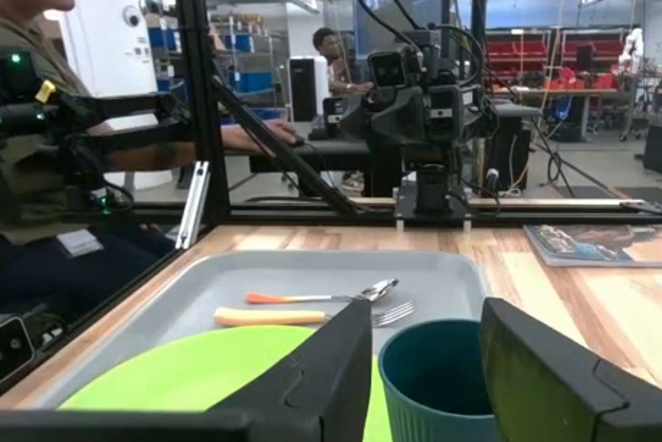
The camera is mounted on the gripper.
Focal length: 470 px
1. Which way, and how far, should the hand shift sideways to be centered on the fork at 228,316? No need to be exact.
16 centimeters to the left
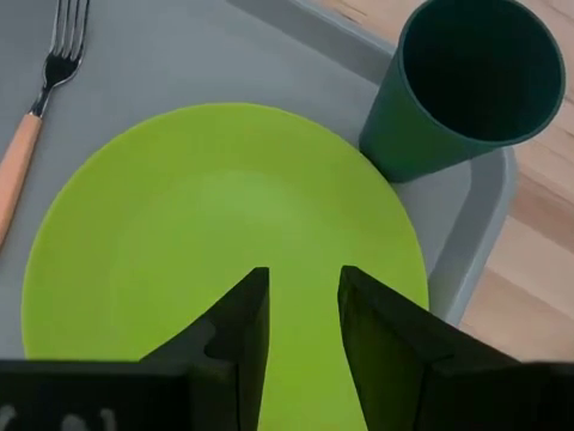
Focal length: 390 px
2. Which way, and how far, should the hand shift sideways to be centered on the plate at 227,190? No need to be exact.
4 centimeters to the left
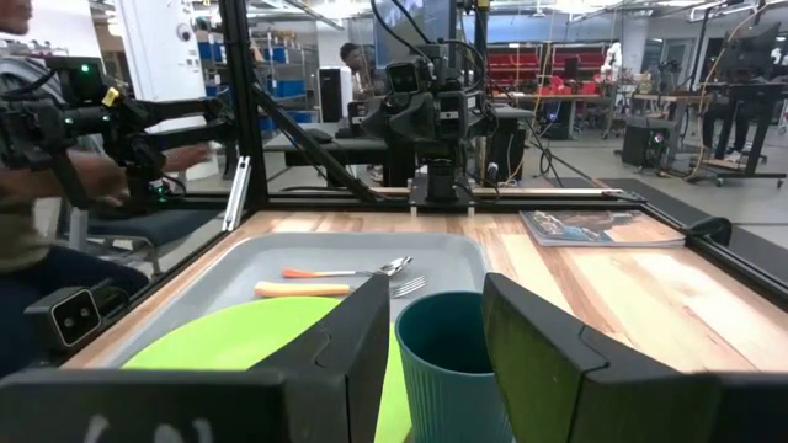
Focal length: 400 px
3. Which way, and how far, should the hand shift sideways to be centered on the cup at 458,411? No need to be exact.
2 centimeters to the right
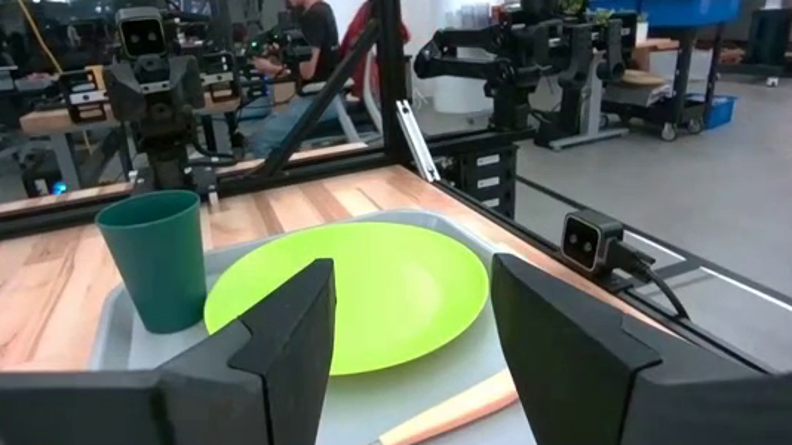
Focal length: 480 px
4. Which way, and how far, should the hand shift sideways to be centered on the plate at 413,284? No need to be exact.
3 centimeters to the right
